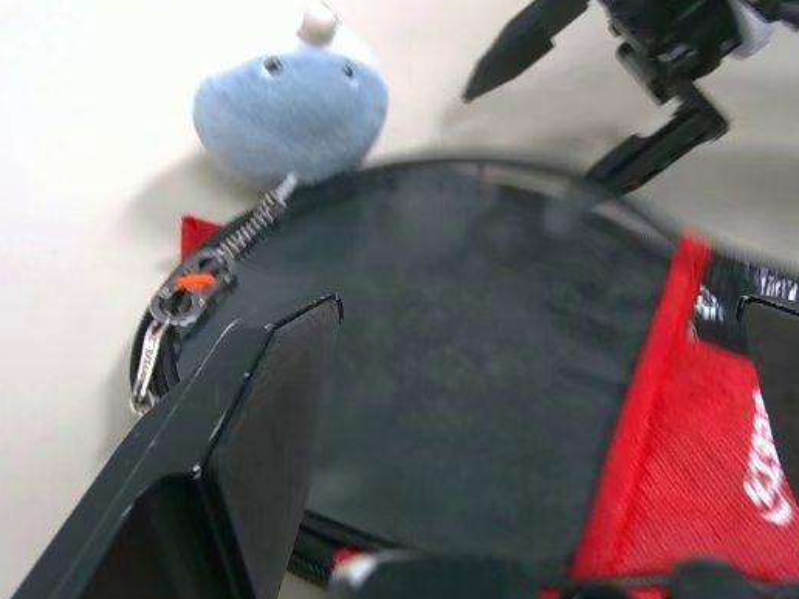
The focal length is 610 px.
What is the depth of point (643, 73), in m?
0.272
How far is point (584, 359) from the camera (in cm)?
20.2
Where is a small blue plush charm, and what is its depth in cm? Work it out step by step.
Location: (301, 112)
Endpoints: (218, 165), (374, 61)
Size in pixels = sqrt((374 - 218)^2 + (165 - 61)^2) = 187 px
Actual size ≈ 7.8 cm
Distance from the camera = focal length * actual size / size in pixels = 610 * 7.8 / 187 = 25.4 cm
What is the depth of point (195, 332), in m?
0.196
